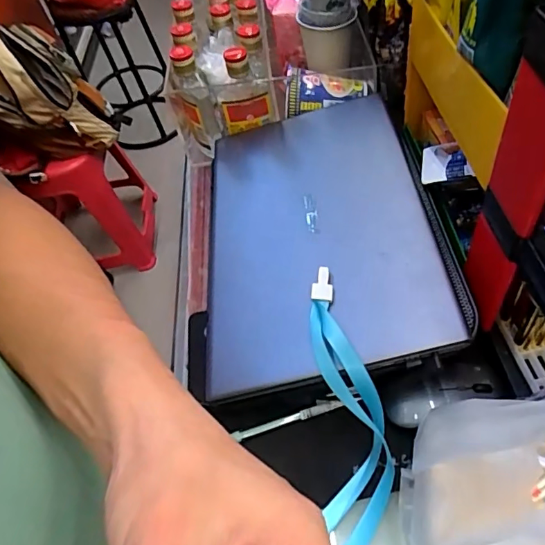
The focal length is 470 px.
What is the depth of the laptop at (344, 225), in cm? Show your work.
Opposite edges: (372, 96), (372, 369)
Physical span ≈ 29.3 cm
Span in the image = 369 − 96 = 273 px
Depth = focal length × physical span ÷ span in the image = 470 × 29.3 ÷ 273 = 50.4 cm
